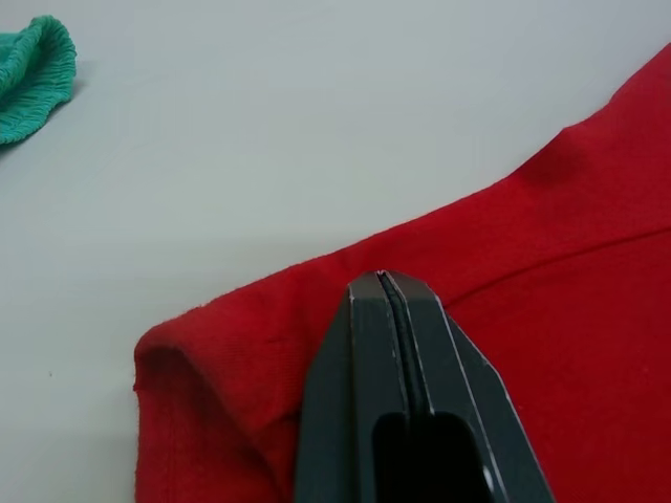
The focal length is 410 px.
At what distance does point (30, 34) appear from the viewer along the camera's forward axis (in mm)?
180

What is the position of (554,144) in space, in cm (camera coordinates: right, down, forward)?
(7.1, -3.5, 13.3)

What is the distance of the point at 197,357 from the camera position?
7.8 centimetres

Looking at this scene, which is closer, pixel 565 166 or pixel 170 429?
pixel 170 429

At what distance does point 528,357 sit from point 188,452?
0.072 m

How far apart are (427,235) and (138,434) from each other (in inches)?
3.24

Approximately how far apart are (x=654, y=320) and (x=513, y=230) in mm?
38

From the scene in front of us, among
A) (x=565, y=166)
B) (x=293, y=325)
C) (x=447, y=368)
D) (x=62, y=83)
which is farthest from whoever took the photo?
(x=62, y=83)

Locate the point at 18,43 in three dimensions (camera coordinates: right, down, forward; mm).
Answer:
(-142, -93, 183)

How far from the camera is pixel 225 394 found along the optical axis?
2.97 inches

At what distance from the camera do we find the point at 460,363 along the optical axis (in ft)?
0.204

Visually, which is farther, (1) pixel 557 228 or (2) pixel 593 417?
(1) pixel 557 228

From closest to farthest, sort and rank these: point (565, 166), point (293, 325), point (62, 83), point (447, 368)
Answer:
point (447, 368)
point (293, 325)
point (565, 166)
point (62, 83)

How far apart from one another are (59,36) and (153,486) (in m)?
0.200

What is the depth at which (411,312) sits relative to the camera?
6.9 centimetres

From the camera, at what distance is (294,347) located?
8.3cm

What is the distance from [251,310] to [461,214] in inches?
2.58

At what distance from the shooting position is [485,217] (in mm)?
115

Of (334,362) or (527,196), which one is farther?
(527,196)

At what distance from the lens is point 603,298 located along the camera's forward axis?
9.8cm

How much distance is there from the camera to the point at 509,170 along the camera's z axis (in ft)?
0.410

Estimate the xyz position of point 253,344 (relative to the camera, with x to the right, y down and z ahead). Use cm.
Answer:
(-1.6, 1.8, 8.1)
